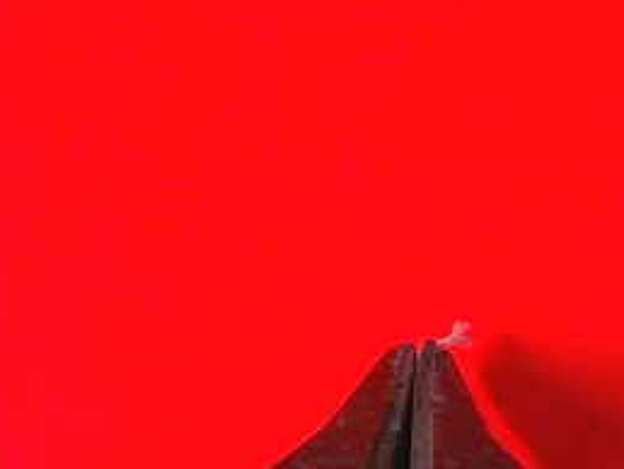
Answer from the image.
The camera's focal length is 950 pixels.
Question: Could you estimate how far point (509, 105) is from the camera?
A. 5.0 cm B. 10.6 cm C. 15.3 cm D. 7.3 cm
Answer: C

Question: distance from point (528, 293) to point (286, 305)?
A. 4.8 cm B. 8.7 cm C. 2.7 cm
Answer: A

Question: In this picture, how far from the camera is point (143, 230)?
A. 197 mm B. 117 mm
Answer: A

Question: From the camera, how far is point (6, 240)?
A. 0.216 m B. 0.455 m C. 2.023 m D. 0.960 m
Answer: A

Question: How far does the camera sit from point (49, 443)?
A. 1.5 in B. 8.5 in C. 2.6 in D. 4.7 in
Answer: B

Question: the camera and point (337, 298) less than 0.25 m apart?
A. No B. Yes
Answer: B

